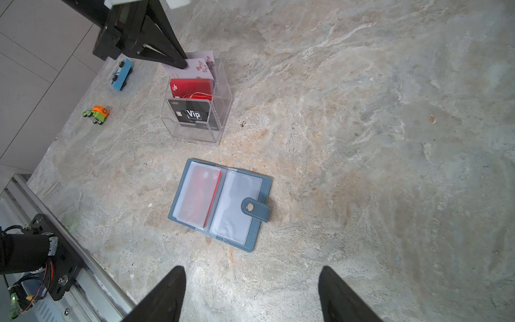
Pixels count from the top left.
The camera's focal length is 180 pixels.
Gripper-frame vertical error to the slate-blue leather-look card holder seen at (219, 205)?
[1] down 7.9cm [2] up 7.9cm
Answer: [1]
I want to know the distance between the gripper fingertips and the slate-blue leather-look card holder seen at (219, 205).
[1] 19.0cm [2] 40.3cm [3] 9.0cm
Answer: [1]
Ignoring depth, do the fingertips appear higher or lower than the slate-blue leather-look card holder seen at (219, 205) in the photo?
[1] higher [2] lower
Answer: [2]
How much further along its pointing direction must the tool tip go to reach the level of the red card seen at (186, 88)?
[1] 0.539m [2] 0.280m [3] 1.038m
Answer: [2]
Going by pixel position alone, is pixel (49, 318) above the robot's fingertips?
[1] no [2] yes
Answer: [1]
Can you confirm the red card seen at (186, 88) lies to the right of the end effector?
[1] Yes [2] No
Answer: [2]
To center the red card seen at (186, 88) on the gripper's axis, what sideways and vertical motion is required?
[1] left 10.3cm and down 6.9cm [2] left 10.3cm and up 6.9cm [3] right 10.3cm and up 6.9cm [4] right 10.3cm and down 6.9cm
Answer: [2]
